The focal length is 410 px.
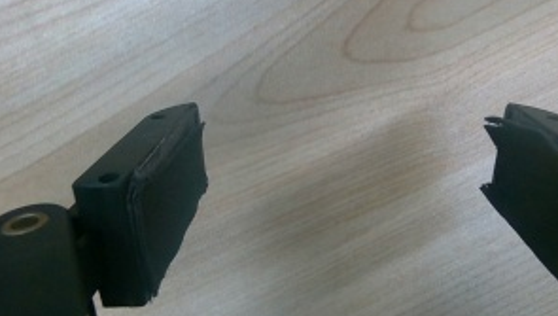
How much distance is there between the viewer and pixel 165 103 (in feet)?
0.418

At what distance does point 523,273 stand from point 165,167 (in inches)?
4.25

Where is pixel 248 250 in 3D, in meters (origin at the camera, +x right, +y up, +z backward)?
(-0.009, -0.028, -0.126)

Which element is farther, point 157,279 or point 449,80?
point 449,80

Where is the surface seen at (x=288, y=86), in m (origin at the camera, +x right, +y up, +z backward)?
(0.003, 0.022, -0.124)

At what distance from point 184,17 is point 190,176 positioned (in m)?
0.055

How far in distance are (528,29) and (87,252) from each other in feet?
0.428

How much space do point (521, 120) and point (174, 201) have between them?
7.9cm

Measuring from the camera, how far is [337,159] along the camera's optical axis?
12.3cm

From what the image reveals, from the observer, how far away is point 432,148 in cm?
12.1

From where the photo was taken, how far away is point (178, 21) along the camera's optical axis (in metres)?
0.127

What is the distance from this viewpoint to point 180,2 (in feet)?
0.415

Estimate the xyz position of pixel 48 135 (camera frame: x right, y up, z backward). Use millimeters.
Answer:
(-69, 7, -130)

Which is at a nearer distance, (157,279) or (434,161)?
(157,279)

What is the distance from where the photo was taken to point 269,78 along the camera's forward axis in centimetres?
12.5

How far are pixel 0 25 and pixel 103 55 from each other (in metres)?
0.033

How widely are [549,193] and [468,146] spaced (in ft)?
0.138

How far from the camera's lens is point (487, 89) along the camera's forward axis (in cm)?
11.9

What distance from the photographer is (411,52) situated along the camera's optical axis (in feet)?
0.396

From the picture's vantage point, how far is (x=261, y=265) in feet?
0.412

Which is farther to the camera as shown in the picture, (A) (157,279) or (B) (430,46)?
(B) (430,46)
